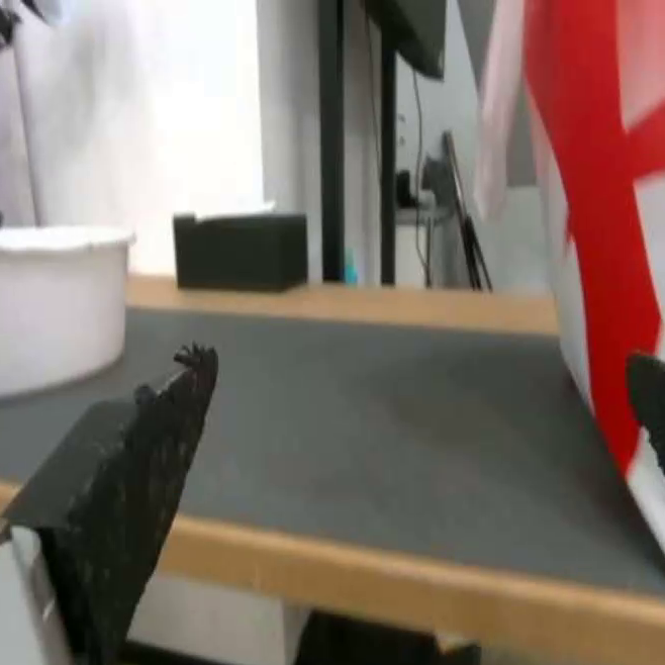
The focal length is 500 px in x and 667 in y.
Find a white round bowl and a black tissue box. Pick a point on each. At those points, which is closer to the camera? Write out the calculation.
White round bowl: at (6, 311), depth ≈ 37.6 cm
Black tissue box: at (246, 251), depth ≈ 82.5 cm
Comparison: 37.6 < 82.5
Closer to the camera: white round bowl
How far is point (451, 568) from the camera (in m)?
0.25
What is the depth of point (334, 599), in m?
0.26
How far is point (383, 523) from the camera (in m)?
0.28
